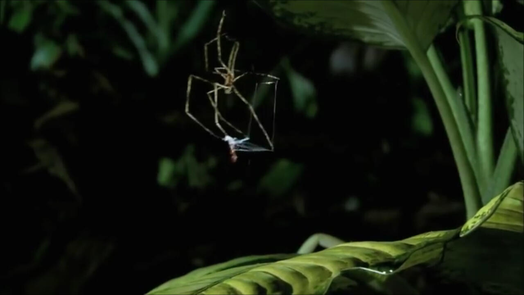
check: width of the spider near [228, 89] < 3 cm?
No.

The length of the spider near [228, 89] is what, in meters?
The longest side of the spider near [228, 89] is approximately 0.104 m.

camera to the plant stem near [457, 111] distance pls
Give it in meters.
Measured from the camera, the plant stem near [457, 111] is 0.582 m away.

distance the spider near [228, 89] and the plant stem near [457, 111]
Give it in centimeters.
The segment joining the spider near [228, 89] and the plant stem near [457, 111] has a length of 16.7 cm.

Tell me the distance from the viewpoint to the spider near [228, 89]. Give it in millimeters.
The estimated depth of the spider near [228, 89] from the camera is 671 mm.

